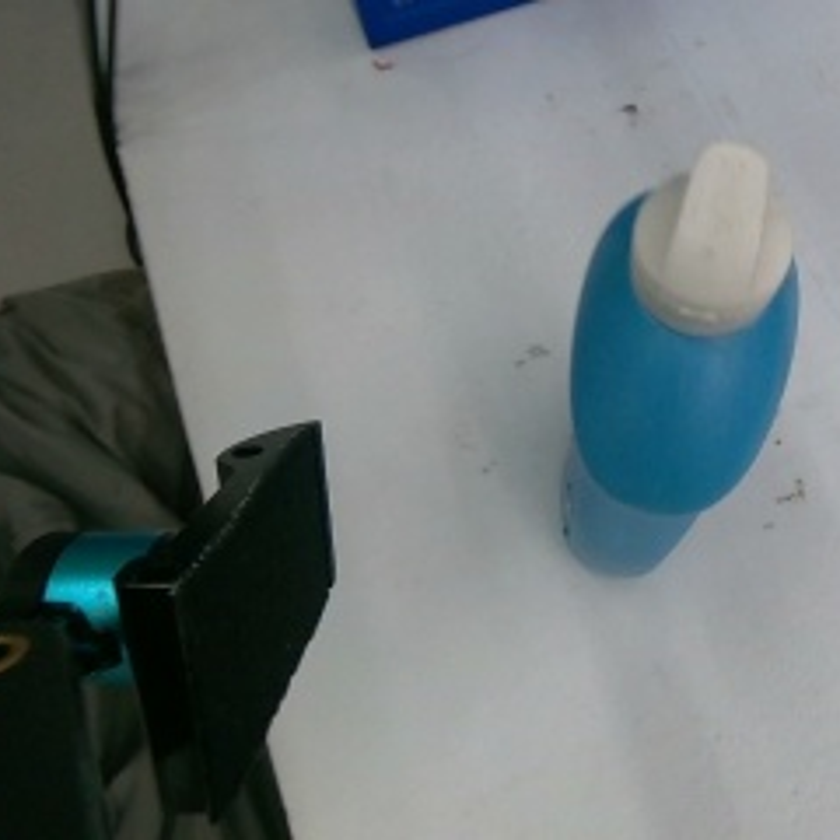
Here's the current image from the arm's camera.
### Is the white cap near [712, 232] less or more of a hazard to an arm working on the left side of the view than to one on the right?
less

### If this image were projected onto a see-through screen, is the white cap near [712, 232] on the left or right for viewers behind the screen?
left

